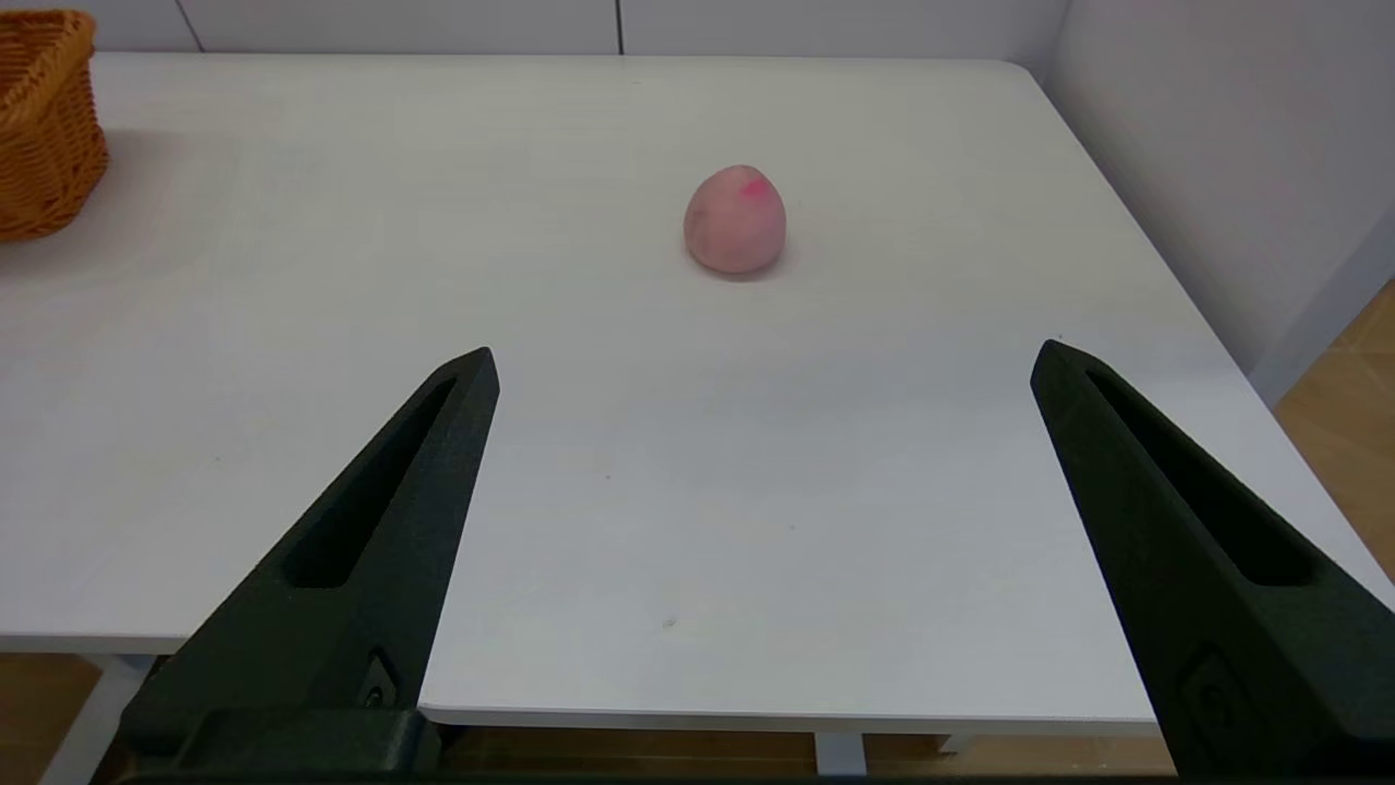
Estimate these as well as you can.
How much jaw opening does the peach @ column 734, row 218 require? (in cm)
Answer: 5.9 centimeters
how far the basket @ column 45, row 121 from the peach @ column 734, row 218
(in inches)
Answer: 17.0 inches
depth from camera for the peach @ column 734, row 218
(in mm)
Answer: 389 millimeters
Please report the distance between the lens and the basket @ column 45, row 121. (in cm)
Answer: 43.3 centimeters
